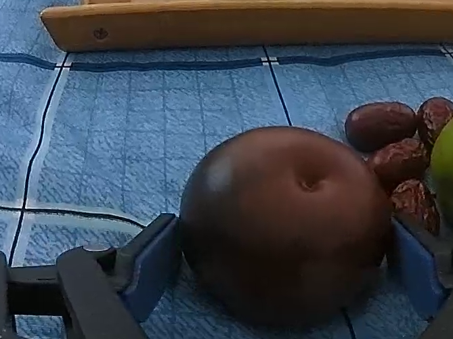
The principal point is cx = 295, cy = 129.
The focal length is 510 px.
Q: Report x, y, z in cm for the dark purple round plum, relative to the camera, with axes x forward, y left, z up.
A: (12.3, 0.0, -3.0)
